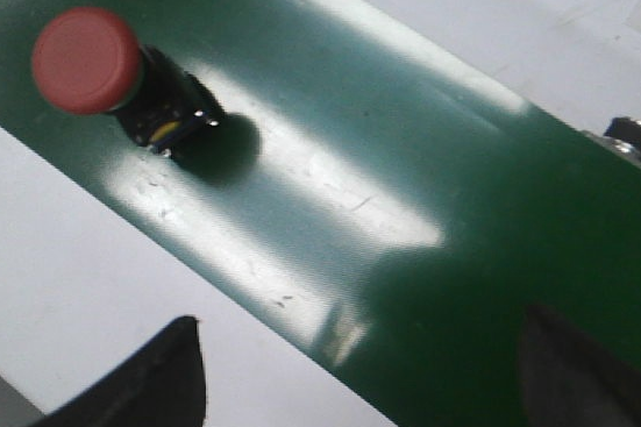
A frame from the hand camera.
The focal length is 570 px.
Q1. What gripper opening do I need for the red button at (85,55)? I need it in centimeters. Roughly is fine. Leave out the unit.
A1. 3

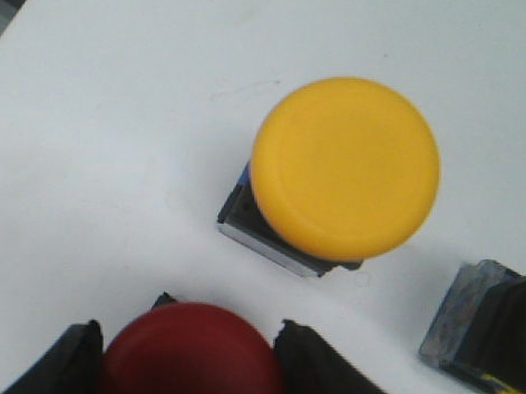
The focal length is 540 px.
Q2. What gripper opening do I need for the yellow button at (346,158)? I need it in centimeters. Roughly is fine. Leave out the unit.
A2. 4

